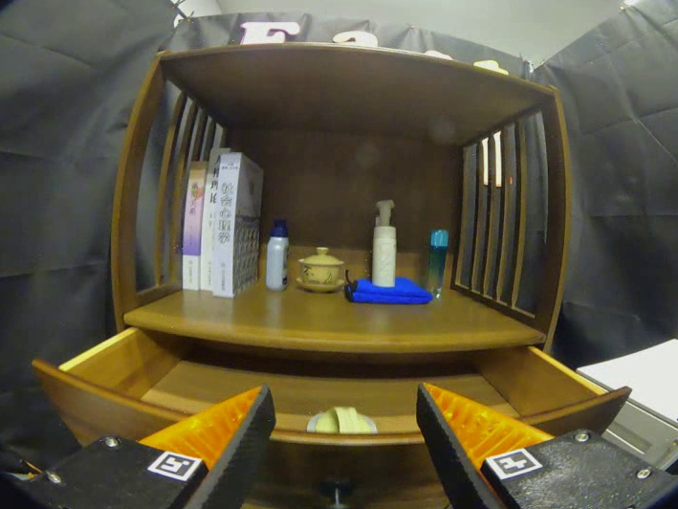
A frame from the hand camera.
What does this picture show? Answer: It shows a two-fingered gripper in front of a wooden shelf unit with an open drawer and various household items on display.
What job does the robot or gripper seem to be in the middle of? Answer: Possibly opening or closing a drawer
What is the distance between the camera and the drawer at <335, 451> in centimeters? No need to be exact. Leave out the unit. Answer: 16
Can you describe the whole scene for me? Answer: A brown wooden cabinet with slatted sides stands against dark, creased sheeting, holding upright books, a few bottles, a lidded cup and a folded blue cloth on its shelf. Below the shelf, a wide drawer is pulled open with a small pale yellow-green item near its front. Two black and orange gripper fingers reach in from the bottom of the view.
